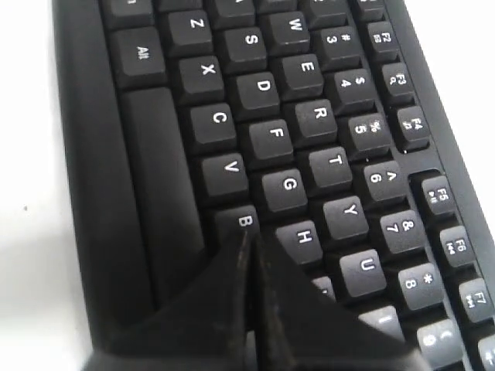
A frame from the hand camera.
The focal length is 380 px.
Question: If the end effector wanted to touch the keyboard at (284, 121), how should it shift along each of its own axes?
Answer: To get to the keyboard: 1.2 cm to the right, 4.1 cm up and 3.5 cm forward.

